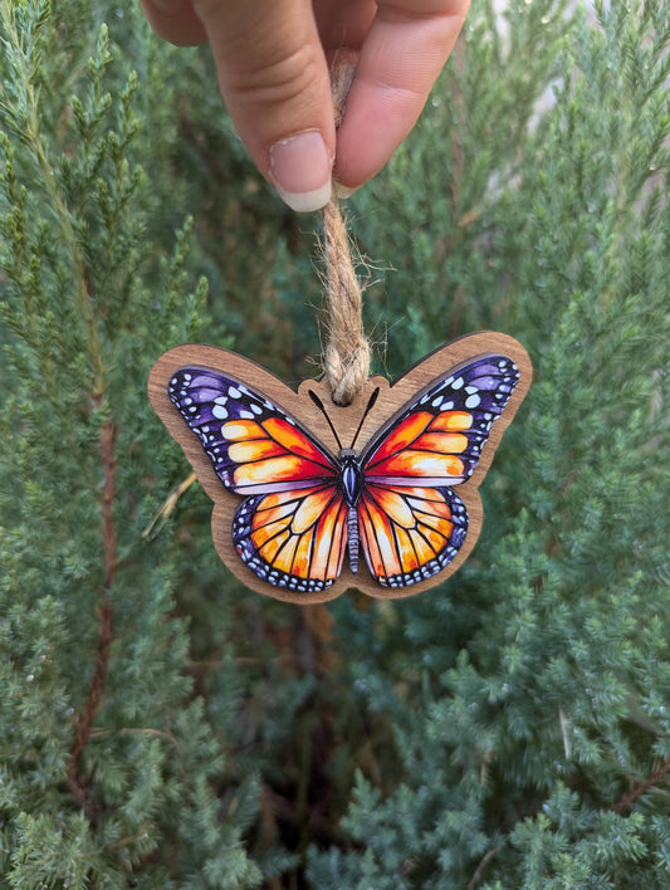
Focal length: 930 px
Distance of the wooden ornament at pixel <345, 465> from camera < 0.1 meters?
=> no
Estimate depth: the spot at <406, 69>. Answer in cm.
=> 19.9 centimeters
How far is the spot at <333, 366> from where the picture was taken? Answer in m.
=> 0.184 meters
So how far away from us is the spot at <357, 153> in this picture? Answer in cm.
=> 19.5 centimeters
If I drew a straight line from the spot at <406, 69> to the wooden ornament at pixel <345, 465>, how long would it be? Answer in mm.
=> 86 millimeters
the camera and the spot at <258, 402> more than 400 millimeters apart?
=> no
